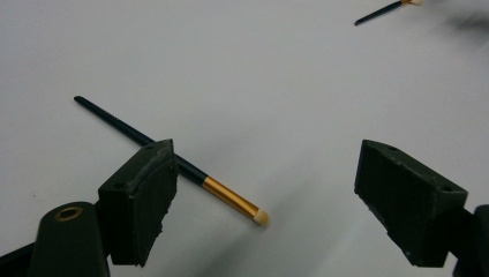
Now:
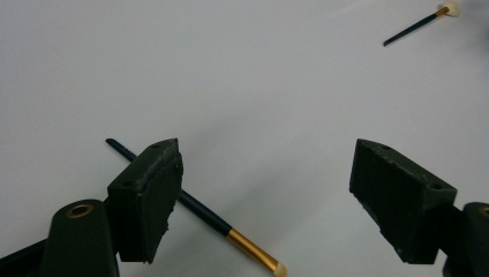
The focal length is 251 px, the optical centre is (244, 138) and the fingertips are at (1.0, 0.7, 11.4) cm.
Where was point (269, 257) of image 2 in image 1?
[249, 204]
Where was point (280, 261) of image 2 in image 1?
[262, 209]
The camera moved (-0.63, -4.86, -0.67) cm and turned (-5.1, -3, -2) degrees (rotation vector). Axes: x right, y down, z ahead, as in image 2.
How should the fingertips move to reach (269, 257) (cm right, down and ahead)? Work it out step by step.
Same point in image 1: (249, 204)
Lens distortion: small
Corrected for the turn = (249, 204) rotated by (5.1, 3, 2) degrees = (260, 181)
Parallax in y = 181 - 257 = -76 px
Pixels from centre = 181 - 138 = 43 px
Depth = (focal length × move down - pixels from centre × move ahead) / parallax = (251 × (-4.86) - 43 × (-0.67)) / (-76) = (-1219.86 - (-28.81)) / (-76) = -1191.05 / (-76) = 15.7 cm
Right of the camera = (x - centre x) × depth / focal length = (269 - 244) × 15.7 / 251 = 1.6 cm
Down from the camera = (y - centre y) × depth / focal length = (257 - 138) × 15.7 / 251 = 7.4 cm
Offset = (right, down, depth) - fingertips = (1.6, 7.4, 15.7) - (1.0, 0.7, 11.4) = (0.6, 6.7, 4.3) cm
If I closed now, would that point be between the fingertips? no
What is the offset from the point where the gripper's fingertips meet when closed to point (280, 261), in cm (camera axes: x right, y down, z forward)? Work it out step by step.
Same point in image 1: (262, 209)
Lens distortion: small
Corrected for the turn = (262, 209) rotated by (5.1, 3, 2) degrees = (273, 186)
Parallax in y = 186 - 261 = -75 px
Pixels from centre = 186 - 138 = 48 px
Depth = (focal length × move down - pixels from centre × move ahead) / parallax = (251 × (-4.86) - 48 × (-0.67)) / (-75) = (-1219.86 - (-32.16)) / (-75) = -1187.7 / (-75) = 15.8 cm
Right of the camera = (x - centre x) × depth / focal length = (280 - 244) × 15.8 / 251 = 2.3 cm
Down from the camera = (y - centre y) × depth / focal length = (261 - 138) × 15.8 / 251 = 7.7 cm
Offset = (right, down, depth) - fingertips = (2.3, 7.7, 15.8) - (1.0, 0.7, 11.4) = (1.3, 7.0, 4.4) cm
If I closed now, would that point be between the fingertips? no
